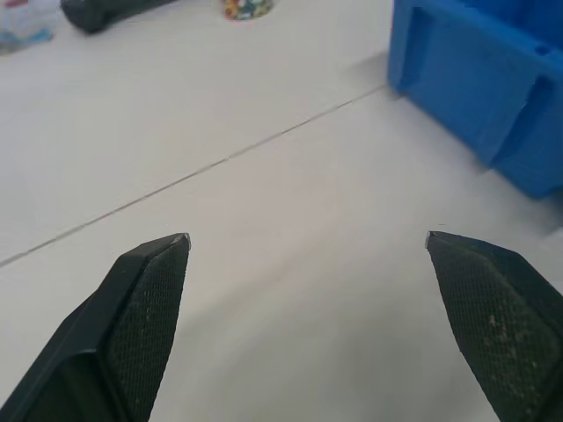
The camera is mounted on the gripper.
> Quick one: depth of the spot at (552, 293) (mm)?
About 64 mm
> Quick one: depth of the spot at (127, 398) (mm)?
About 61 mm
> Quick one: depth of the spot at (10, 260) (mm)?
About 226 mm
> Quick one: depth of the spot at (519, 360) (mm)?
About 64 mm
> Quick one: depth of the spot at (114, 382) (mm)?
About 58 mm
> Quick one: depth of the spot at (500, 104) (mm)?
About 187 mm
